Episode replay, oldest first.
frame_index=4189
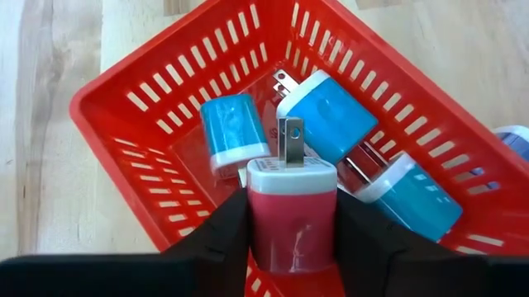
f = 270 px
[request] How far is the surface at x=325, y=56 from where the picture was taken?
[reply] 126 mm.
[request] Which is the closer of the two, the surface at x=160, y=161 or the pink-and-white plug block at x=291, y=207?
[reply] The pink-and-white plug block at x=291, y=207.
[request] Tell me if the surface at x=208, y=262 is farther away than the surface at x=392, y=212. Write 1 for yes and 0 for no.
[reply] 0
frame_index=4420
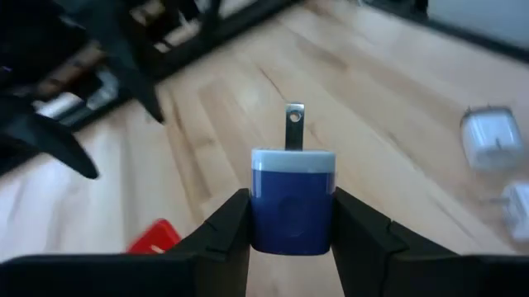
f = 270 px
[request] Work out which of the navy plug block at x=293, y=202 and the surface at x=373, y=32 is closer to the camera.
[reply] The navy plug block at x=293, y=202.
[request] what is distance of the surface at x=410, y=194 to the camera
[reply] 196 mm.
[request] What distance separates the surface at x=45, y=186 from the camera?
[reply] 374 mm.
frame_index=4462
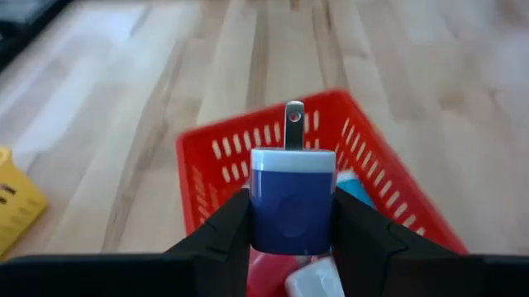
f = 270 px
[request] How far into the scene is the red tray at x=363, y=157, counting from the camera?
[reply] 160 mm.
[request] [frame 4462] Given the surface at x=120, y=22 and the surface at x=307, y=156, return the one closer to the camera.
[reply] The surface at x=307, y=156.
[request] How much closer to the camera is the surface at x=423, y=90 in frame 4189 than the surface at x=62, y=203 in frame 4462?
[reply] 114 mm.
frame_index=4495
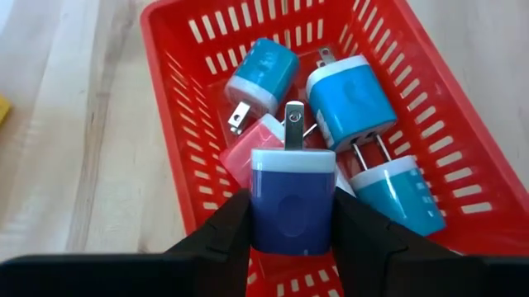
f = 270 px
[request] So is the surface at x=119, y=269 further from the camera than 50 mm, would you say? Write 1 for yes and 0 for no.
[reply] 0
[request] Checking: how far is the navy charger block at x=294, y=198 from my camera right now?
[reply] 82 mm.
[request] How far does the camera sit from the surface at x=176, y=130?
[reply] 105 mm.
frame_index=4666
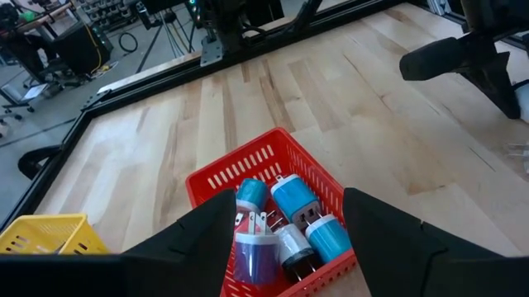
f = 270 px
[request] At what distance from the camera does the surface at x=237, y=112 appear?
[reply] 429 mm.
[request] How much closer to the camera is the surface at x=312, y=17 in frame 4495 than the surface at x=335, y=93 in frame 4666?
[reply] 232 mm.
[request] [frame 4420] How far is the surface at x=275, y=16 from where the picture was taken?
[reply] 449 mm.
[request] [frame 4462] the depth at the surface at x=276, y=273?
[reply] 145 mm.
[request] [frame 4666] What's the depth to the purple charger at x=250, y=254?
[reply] 192 mm.
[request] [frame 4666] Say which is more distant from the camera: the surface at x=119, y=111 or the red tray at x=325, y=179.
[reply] The surface at x=119, y=111.
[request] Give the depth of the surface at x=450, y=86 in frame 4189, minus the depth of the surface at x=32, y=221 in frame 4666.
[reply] -143 mm.
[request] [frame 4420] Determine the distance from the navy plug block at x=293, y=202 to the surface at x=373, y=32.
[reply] 330 mm.
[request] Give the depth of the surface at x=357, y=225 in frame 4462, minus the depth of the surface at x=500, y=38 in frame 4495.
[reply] -90 mm.
